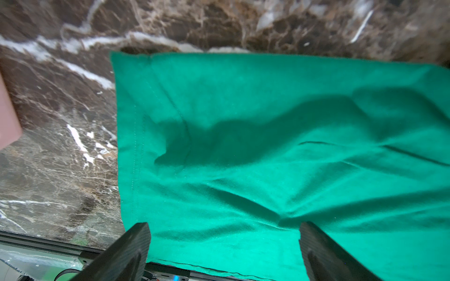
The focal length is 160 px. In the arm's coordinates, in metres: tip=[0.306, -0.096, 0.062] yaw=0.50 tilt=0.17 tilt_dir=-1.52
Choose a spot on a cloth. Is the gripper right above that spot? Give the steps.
Cloth: at (261, 143)
Spot straight below the gripper: (227, 167)
Error right in the image ≈ 0.022 m
Error up in the image ≈ 0.036 m
Image right, in the arm's axes = (cos(yaw), sin(yaw)) = (cos(0.50), sin(0.50)) = (0.878, 0.479)
Image up, in the arm's axes = (-sin(yaw), cos(yaw)) = (-0.479, 0.878)
Move = error right · image right + error up · image up = 0.022 · (0.878, 0.479) + 0.036 · (-0.479, 0.878) = (0.002, 0.042) m
New position = tip + move = (0.306, -0.096) + (0.002, 0.042) = (0.308, -0.054) m
Distance to move = √(0.002² + 0.042²) = 0.042 m
Lined up (within 0.02 m)? 0.042 ≥ 0.02, so no
